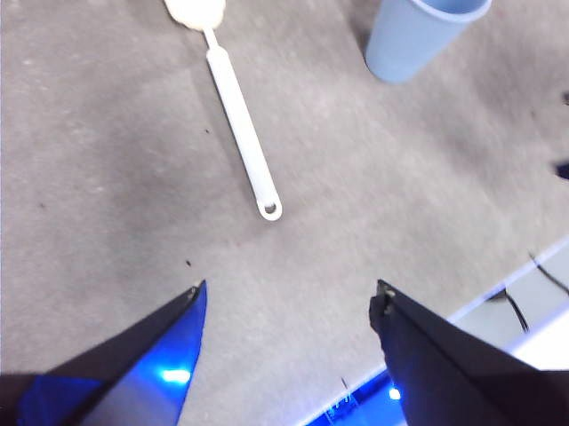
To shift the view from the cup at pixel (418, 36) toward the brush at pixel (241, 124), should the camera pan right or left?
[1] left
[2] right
1
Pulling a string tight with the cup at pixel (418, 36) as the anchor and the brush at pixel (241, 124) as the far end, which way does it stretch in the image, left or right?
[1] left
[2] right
1
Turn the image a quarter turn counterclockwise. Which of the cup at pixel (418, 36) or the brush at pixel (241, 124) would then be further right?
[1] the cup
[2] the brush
2
